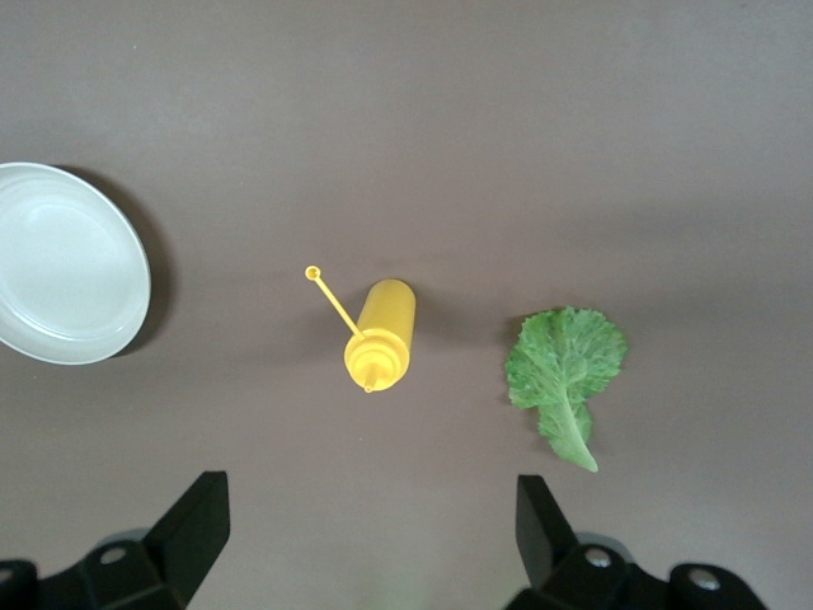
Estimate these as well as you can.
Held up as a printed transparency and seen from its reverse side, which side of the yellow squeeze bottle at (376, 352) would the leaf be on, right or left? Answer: Left
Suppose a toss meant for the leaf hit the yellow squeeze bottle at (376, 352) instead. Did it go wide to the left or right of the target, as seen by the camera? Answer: Left
